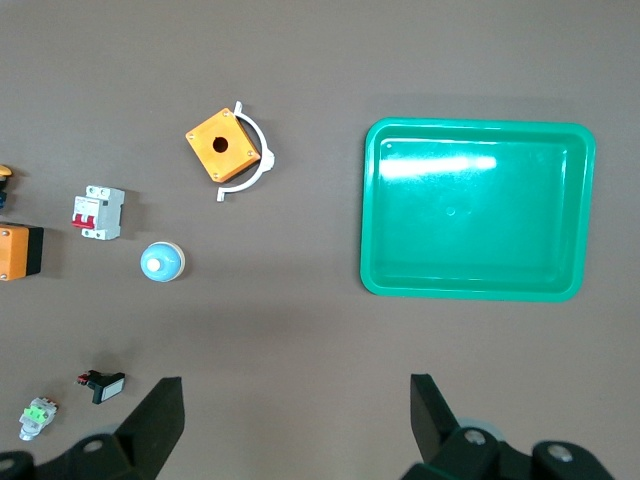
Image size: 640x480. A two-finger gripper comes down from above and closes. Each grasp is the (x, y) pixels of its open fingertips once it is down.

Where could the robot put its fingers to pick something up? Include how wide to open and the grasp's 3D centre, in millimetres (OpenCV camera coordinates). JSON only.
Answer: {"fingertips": [[157, 236], [175, 284]], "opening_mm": 80, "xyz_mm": [-244, 30, 605]}

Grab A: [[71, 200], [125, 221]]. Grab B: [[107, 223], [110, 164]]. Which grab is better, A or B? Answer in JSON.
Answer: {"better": "A", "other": "finger_hits_object"}

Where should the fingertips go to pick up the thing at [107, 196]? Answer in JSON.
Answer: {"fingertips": [[96, 240], [100, 182]]}

